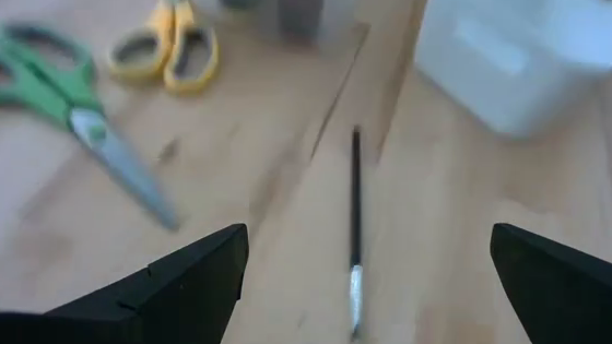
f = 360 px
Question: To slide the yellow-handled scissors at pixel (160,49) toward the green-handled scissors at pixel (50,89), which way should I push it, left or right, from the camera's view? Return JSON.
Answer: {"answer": "left"}

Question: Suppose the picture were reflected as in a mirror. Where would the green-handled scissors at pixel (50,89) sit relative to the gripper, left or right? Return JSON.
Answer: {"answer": "right"}

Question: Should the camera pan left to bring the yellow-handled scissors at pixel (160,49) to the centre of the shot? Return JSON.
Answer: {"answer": "yes"}

